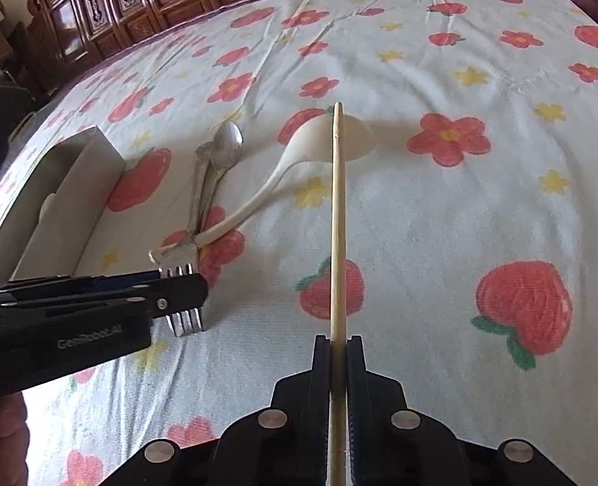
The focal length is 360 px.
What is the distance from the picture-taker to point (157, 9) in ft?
3.953

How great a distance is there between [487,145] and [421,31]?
7.94 inches

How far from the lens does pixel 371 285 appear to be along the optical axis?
0.583 ft

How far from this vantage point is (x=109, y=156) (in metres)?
0.321

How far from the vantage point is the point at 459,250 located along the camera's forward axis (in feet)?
0.564

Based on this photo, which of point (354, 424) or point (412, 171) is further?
point (412, 171)

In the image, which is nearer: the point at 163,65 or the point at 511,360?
the point at 511,360

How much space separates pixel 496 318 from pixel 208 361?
0.482 feet

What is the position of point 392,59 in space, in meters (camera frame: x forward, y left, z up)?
(0.301, -0.083, 0.173)

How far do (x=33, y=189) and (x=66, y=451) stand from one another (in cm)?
29.5

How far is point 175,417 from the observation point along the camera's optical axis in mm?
170

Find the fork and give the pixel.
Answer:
(184, 319)

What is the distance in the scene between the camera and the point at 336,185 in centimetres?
16.3

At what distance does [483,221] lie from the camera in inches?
6.93

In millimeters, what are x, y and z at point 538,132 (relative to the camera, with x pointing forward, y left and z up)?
(197, -158, 77)

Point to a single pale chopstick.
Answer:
(335, 228)

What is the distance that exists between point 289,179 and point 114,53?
1.688m

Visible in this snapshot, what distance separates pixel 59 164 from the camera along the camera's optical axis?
363mm

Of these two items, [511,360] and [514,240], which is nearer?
[511,360]
